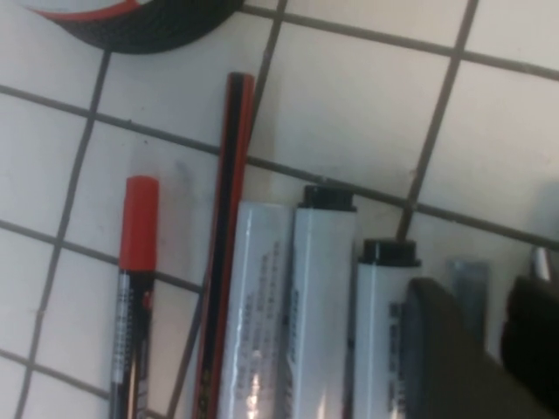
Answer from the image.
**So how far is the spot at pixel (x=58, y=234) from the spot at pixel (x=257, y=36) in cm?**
8.7

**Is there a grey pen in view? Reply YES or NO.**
YES

